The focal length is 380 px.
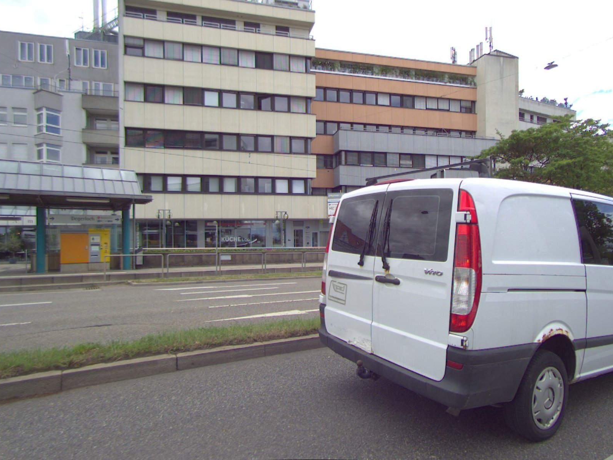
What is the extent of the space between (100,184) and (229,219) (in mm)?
17979

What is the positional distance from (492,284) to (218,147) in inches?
1370

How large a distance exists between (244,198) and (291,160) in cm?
568

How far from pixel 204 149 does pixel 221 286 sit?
2493 cm

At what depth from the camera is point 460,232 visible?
7.65ft

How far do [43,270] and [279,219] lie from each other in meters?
19.6

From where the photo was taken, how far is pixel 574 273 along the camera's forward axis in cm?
293

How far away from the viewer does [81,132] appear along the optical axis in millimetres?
32866

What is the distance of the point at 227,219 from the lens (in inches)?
1462

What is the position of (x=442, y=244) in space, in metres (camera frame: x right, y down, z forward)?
(0.83, 0.09, 2.29)

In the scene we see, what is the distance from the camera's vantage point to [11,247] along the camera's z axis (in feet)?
95.5

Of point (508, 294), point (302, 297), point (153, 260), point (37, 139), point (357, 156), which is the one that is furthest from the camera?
point (357, 156)

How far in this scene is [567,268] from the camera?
288 cm

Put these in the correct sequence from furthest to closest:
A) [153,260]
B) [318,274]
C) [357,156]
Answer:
[357,156] > [153,260] > [318,274]

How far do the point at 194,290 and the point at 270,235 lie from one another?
89.7 feet

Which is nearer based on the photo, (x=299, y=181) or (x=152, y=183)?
(x=152, y=183)

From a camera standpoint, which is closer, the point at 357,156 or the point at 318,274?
the point at 318,274

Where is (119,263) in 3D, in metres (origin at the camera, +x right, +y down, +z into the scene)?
(-9.38, 1.62, 19.15)

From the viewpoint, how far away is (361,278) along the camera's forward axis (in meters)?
2.78

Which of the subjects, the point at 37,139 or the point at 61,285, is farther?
the point at 37,139

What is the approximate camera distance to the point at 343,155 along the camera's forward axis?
42.7 m

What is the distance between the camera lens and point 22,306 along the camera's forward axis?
816 centimetres

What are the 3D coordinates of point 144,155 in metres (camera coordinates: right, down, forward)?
(-14.10, -6.26, 33.31)
